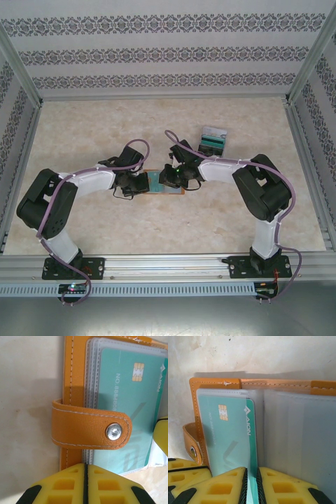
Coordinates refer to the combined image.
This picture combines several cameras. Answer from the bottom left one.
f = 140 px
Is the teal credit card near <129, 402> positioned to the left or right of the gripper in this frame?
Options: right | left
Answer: right
